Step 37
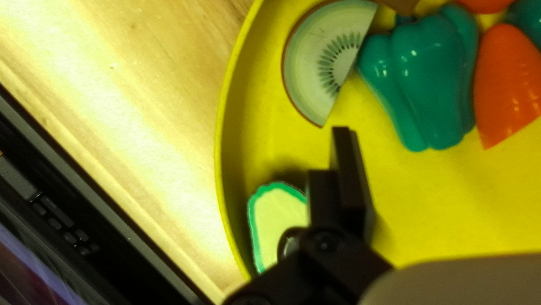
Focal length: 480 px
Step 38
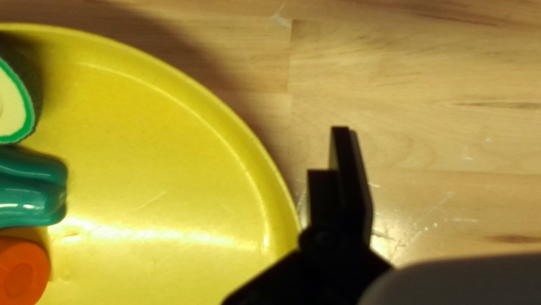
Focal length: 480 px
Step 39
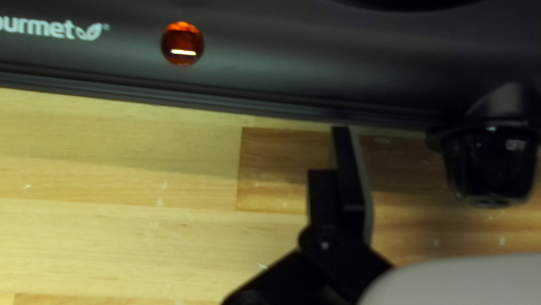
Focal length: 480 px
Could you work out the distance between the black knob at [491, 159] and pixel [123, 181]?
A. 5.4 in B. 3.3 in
A. 5.4 in
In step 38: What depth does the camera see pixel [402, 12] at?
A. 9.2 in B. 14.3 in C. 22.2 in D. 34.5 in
A. 9.2 in
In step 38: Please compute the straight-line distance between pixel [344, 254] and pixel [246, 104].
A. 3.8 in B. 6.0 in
B. 6.0 in
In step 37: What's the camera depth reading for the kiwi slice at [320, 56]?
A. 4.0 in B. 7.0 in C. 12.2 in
B. 7.0 in
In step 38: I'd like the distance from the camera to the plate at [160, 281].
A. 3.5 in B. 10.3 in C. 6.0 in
B. 10.3 in
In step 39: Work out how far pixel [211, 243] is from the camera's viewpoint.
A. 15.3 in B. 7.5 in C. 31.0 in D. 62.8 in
B. 7.5 in
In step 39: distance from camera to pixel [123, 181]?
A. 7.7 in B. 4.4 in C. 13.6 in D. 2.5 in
A. 7.7 in
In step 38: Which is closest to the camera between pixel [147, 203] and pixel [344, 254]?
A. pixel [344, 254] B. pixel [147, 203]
A. pixel [344, 254]
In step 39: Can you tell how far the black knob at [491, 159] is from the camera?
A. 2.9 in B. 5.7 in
B. 5.7 in
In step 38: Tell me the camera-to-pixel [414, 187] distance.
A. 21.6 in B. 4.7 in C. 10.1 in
C. 10.1 in
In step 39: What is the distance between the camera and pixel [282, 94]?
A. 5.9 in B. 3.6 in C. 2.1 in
A. 5.9 in
